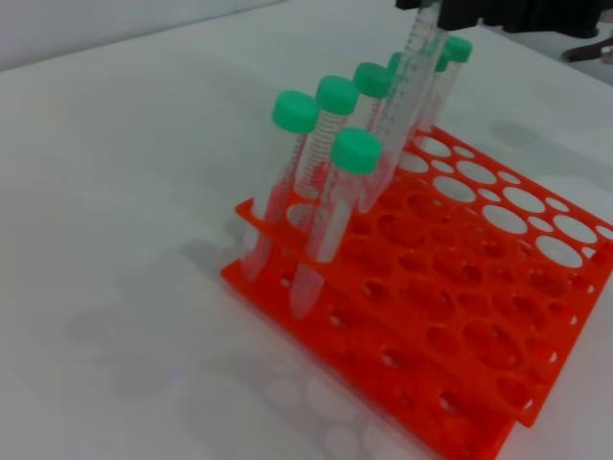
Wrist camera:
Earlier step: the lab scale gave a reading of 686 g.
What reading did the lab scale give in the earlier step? The lab scale gave a reading of 686 g.
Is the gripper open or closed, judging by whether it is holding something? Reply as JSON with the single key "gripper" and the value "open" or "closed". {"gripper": "closed"}
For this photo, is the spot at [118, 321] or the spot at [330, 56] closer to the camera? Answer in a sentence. Between the spot at [330, 56] and the spot at [118, 321], the nearer to the camera turns out to be the spot at [118, 321].
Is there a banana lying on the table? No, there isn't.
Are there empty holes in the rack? Yes, many of the rack's holes are empty.
